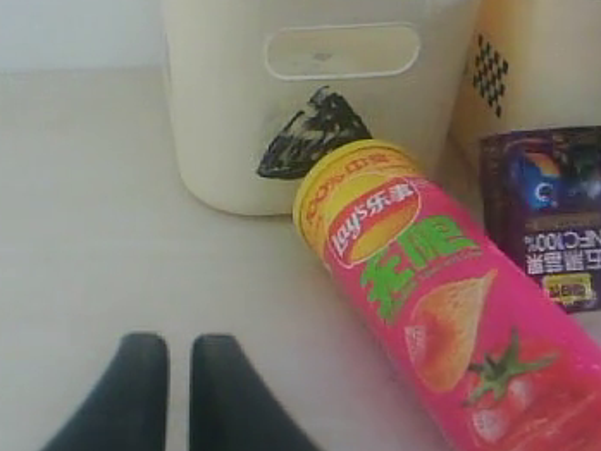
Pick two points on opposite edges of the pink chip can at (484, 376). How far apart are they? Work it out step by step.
True span: about 6.3 cm
Edges: (437, 422), (558, 307)
Apparent span = sqrt((558 - 437)^2 + (422 - 307)^2) = 167 px
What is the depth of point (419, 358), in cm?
32.3
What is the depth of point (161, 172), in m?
0.539
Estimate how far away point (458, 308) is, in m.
0.324
